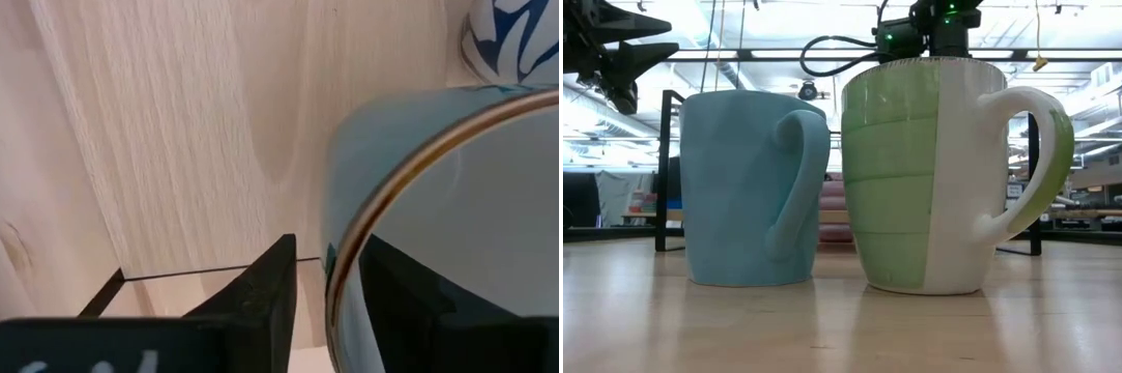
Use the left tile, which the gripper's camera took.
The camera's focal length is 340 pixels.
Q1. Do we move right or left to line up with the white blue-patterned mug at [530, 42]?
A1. right

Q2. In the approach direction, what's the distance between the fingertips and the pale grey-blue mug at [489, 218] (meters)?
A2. 0.021

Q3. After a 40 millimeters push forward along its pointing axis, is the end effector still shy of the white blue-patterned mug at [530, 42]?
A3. yes

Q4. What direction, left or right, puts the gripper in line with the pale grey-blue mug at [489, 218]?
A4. right

